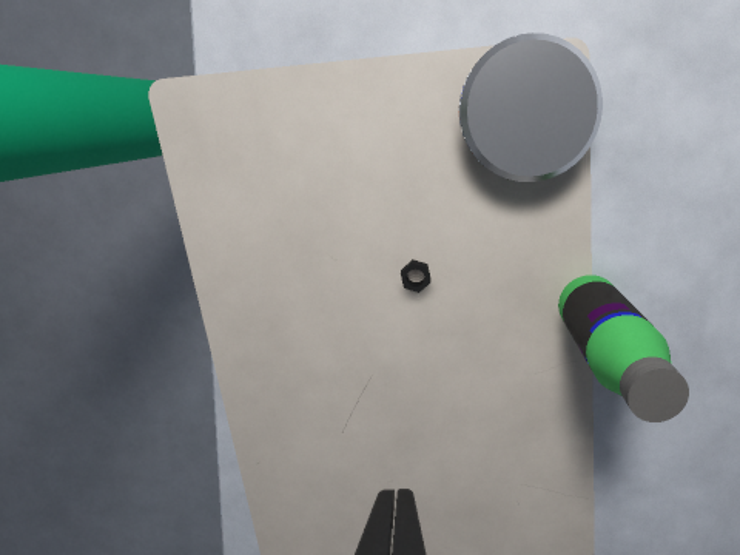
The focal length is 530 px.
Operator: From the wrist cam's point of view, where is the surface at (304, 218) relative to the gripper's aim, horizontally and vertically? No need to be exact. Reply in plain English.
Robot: The lateral and vertical move bringing the gripper in line with the surface at (304, 218) is 8cm left and 3cm up.
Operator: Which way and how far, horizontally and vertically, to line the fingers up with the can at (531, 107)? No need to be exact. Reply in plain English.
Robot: To point right at the can at (531, 107), I need to shift 7cm right and 10cm up.
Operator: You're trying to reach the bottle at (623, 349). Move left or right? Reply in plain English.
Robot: To reach the bottle at (623, 349), the hand has to go right.
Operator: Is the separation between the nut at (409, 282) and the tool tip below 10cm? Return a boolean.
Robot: False
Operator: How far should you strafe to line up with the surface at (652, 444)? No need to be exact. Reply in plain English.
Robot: The arm's lateral step to align the jaws with the surface at (652, 444) is 19cm right.
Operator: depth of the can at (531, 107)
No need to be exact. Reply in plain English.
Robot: The camera sees the can at (531, 107) at a depth of 31cm.
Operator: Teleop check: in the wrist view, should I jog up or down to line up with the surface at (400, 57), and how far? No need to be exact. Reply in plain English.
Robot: In gripper coordinates, the vertical delta from the gripper's pointing axis to the surface at (400, 57) is 13cm up.
